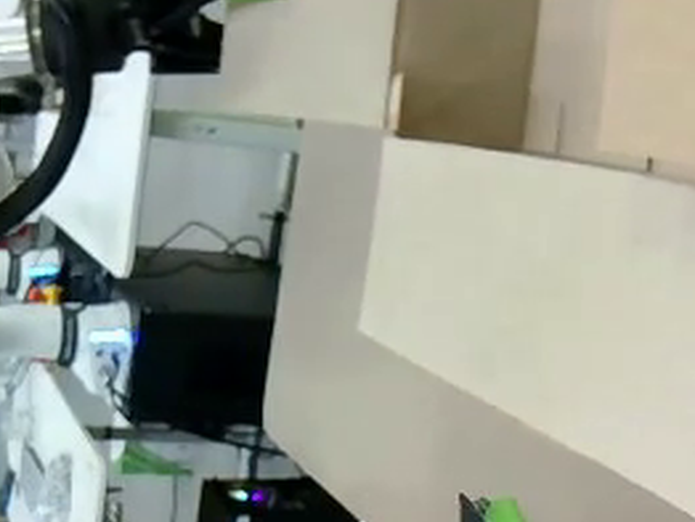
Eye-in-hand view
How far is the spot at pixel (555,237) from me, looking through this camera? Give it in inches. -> 18 inches
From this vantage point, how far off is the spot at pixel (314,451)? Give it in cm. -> 86 centimetres
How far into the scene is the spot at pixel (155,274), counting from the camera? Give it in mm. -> 2053 millimetres
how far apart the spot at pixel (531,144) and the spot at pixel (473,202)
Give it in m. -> 0.14 metres
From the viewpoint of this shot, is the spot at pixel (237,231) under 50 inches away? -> No
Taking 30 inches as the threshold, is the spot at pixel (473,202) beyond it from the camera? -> No
